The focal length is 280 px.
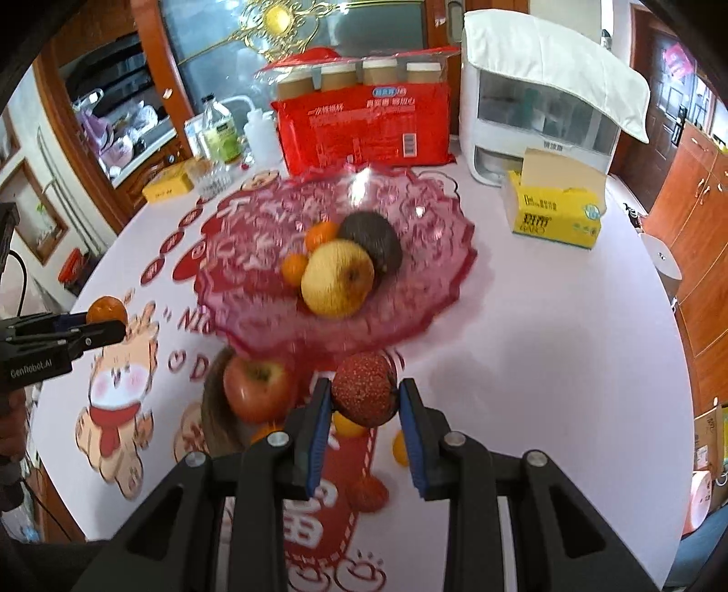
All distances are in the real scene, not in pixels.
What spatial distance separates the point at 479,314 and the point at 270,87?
0.460 metres

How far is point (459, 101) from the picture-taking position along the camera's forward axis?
1.249 ft

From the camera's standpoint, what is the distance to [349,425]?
7.93 inches

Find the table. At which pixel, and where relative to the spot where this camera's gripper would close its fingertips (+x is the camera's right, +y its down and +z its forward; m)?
(546, 387), offset (0.170, 0.034, 0.087)

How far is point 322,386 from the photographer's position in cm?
11.4

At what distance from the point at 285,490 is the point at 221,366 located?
0.199 meters

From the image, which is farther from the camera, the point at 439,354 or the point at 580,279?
the point at 580,279

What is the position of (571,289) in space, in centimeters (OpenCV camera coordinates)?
(25.0, -2.9, 26.8)

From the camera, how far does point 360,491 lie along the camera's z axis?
0.564ft

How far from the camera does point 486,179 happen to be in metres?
0.376

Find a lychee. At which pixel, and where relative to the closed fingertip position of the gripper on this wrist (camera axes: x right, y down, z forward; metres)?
(363, 388), offset (-0.002, -0.006, -0.019)

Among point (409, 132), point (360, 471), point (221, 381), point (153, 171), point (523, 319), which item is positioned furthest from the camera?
point (153, 171)

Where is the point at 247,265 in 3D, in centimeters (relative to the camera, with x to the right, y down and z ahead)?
(-13.4, -5.5, 29.5)

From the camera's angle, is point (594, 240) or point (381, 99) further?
point (381, 99)

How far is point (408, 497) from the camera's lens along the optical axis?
18.6cm

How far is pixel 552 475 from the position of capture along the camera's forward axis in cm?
5.5

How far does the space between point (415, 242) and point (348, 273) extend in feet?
0.325

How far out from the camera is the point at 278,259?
1.064 feet

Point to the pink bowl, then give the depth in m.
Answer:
[437, 292], 0.217 m

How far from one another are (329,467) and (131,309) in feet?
1.304
